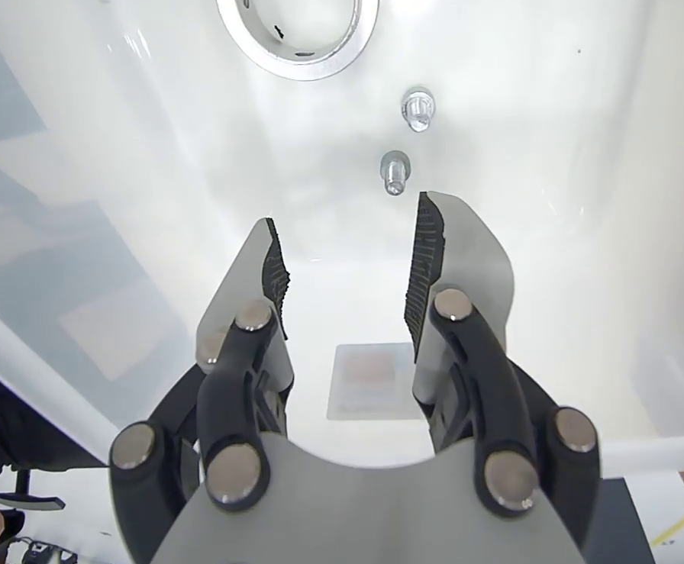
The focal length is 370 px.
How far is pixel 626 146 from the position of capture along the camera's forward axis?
0.423 feet

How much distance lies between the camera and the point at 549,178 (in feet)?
0.472

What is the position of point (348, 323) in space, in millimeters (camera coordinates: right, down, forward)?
(2, 25, 228)

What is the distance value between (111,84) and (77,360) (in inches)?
4.01

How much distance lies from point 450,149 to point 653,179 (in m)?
0.091

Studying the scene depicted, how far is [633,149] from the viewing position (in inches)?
5.11

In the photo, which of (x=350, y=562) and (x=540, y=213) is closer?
(x=350, y=562)

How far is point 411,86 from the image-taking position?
12.5 cm

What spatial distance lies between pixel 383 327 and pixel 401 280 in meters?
0.041

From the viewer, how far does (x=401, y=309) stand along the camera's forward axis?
0.213 metres

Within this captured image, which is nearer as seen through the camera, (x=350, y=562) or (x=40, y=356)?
(x=350, y=562)

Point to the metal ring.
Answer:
[296,64]

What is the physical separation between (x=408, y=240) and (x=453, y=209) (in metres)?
0.071

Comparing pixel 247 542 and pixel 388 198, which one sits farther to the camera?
pixel 388 198

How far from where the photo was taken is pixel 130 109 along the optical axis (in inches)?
5.72

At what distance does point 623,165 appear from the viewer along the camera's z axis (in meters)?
0.135

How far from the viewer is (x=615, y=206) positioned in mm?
149

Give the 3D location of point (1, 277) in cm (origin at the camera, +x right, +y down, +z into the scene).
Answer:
(-8.6, -0.1, 9.7)
